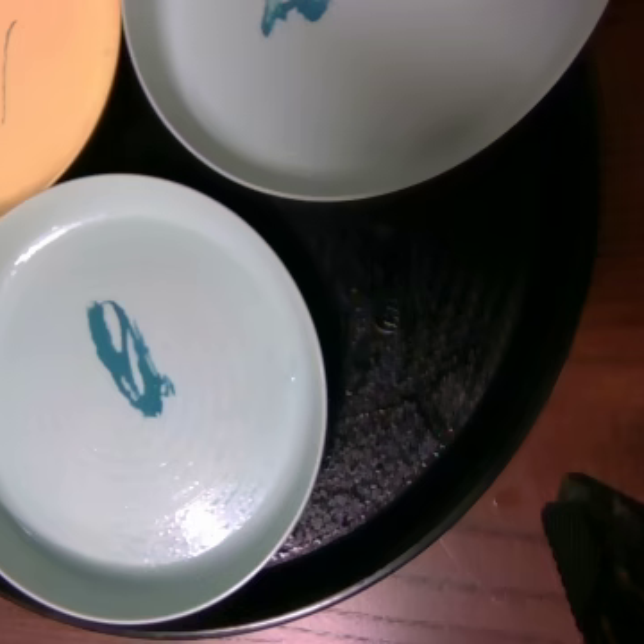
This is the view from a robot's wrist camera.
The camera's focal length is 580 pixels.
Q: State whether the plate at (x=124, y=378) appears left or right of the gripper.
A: left
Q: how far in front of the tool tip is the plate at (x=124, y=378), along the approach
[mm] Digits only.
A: 156
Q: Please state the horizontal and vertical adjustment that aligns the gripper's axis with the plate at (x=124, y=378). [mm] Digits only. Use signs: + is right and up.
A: [-58, -62]
